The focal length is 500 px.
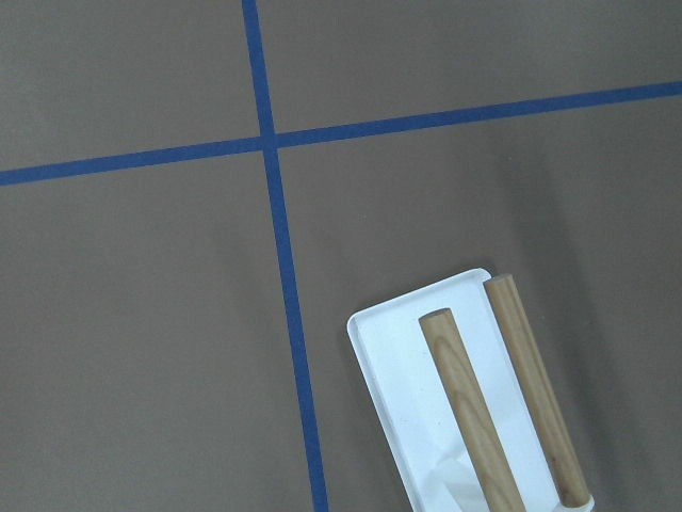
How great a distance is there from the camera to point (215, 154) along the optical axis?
34.1 cm

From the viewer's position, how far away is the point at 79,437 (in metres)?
0.331

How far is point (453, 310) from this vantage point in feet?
1.127

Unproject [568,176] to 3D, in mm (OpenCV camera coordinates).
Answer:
(161, -59, 352)

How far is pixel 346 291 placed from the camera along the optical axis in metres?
0.342

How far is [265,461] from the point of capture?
336 mm

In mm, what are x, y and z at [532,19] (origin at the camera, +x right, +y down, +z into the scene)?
(137, -171, 355)

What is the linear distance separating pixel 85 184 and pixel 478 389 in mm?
285

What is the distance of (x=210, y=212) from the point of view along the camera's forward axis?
340mm

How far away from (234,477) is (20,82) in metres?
0.306

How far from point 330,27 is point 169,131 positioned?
13.4 centimetres

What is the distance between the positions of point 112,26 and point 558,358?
387mm

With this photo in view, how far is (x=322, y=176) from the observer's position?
344mm

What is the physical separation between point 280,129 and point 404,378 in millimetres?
191

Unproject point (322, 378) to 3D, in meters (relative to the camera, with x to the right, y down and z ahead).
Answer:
(-0.013, 0.082, 0.340)

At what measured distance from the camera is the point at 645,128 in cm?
35.6

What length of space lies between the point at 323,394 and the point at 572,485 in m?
0.162

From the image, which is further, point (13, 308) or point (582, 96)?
point (582, 96)

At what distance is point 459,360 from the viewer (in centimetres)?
21.0
